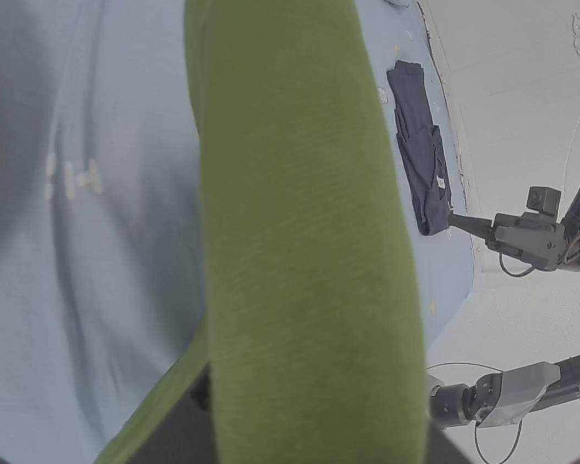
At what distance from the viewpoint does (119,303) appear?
208 mm

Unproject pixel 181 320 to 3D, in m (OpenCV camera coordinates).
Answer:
(-0.094, 0.080, 0.243)

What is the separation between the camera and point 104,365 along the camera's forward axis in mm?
197

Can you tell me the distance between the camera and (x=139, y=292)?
219mm

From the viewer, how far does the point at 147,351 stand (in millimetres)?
222

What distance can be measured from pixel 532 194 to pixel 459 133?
0.746 meters

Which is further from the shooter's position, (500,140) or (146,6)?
(500,140)

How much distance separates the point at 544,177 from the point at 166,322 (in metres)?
1.059

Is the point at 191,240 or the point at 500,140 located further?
the point at 500,140

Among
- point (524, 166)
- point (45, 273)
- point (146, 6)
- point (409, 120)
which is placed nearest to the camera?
point (45, 273)

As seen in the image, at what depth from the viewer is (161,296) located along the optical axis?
0.232 metres

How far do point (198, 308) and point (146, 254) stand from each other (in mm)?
68

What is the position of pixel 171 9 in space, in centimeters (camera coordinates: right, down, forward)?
(-12.9, -22.5, 22.4)

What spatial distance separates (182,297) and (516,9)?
4.117 ft

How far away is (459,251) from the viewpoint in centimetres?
78.9

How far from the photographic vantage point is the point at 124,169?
0.684ft

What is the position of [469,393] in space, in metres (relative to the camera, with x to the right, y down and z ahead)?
(0.325, 0.320, 0.463)

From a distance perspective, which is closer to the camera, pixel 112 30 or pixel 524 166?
pixel 112 30

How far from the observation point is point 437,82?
83.3cm

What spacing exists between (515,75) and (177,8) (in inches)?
41.16

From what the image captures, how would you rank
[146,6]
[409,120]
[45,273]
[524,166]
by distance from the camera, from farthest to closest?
1. [524,166]
2. [409,120]
3. [146,6]
4. [45,273]

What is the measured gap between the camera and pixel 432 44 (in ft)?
2.888

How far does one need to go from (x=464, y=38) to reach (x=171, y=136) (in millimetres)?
1123
